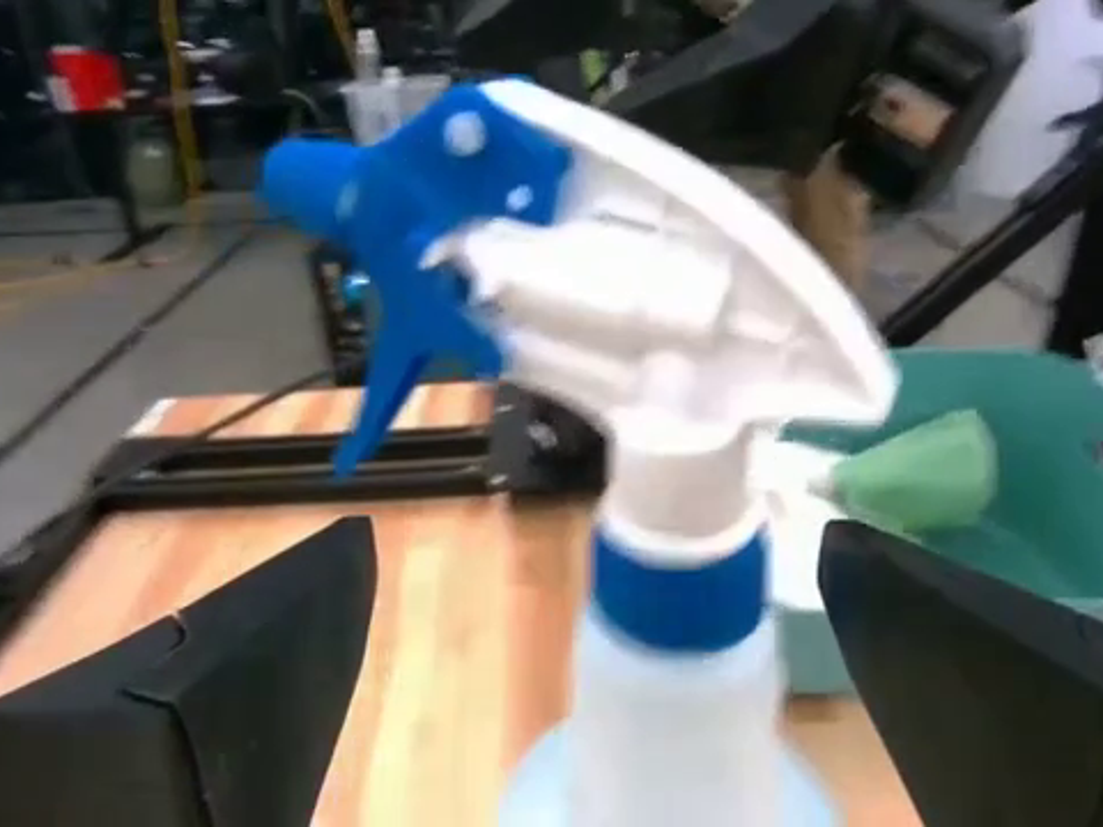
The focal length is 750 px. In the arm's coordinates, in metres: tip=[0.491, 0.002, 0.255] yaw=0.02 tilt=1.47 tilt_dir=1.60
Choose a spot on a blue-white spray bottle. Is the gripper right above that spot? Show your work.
Blue-white spray bottle: at (685, 462)
Going straight down, the gripper lands at: (617, 729)
Gap right in the picture ≈ 0.012 m
Gap up in the picture ≈ 0.008 m
Picture right, in the arm's axes = (cos(yaw), sin(yaw)) = (cos(0.02), sin(0.02)) = (1.000, 0.020)
Picture up, in the arm's axes = (-sin(yaw), cos(yaw)) = (-0.020, 1.000)
Move = gap right × picture right + gap up × picture up = 0.012 × (1.000, 0.020) + 0.008 × (-0.020, 1.000) = (0.012, 0.008) m
New position = tip + move = (0.491, 0.002) + (0.012, 0.008) = (0.503, 0.010) m
Length of the move = √(0.012² + 0.008²) = 0.014 m
Lined up (within 0.02 m)? 0.014 < 0.02, so yes
